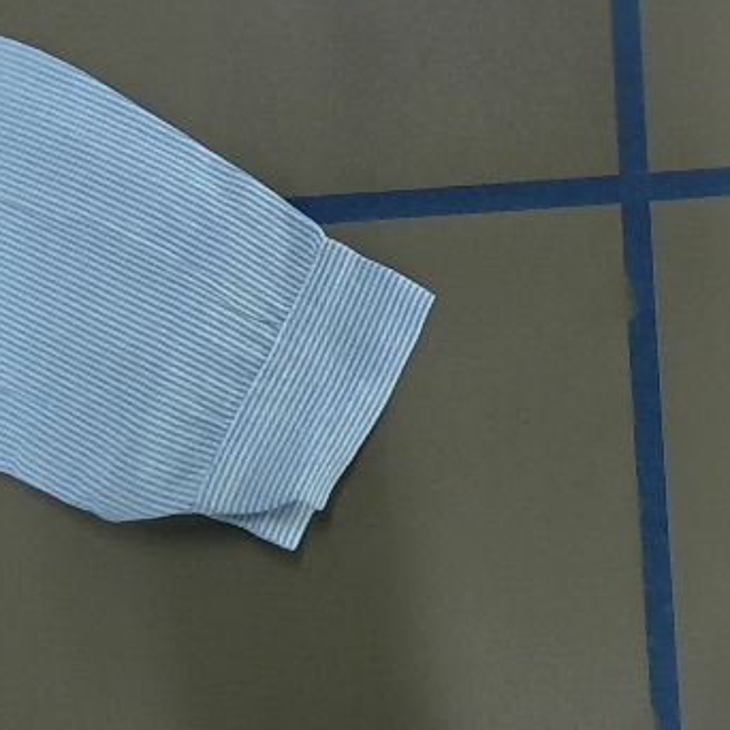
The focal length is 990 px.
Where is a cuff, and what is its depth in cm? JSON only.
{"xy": [312, 406], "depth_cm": 34.3}
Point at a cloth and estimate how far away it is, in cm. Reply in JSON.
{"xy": [24, 282], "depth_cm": 35.2}
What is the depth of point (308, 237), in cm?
34.4
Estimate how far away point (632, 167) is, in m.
0.342
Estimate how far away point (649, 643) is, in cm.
34.2
